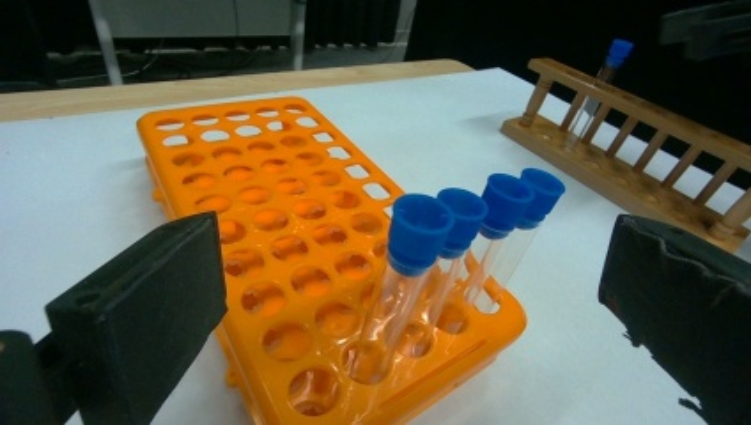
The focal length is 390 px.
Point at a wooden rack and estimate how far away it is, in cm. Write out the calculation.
Location: (645, 195)
Endpoints: (615, 202), (657, 106)
Span in the image = √((657 - 615)² + (202 - 106)²) = 105 px
Actual span ≈ 9.1 cm
Distance from the camera = focal length × actual span / span in the image = 390 × 9.1 / 105 = 33.8 cm
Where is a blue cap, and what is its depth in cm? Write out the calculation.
Location: (464, 204)
Endpoints: (462, 189), (464, 250)
Span in the image = √((464 - 462)² + (250 - 189)²) = 61 px
Actual span ≈ 1.9 cm
Distance from the camera = focal length × actual span / span in the image = 390 × 1.9 / 61 = 12.1 cm
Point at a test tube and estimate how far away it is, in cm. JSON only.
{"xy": [420, 216], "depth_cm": 10.5}
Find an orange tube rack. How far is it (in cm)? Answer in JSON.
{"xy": [252, 160], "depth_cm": 23.7}
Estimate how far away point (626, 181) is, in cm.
37.8
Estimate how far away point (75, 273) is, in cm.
20.9
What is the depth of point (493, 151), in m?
0.41
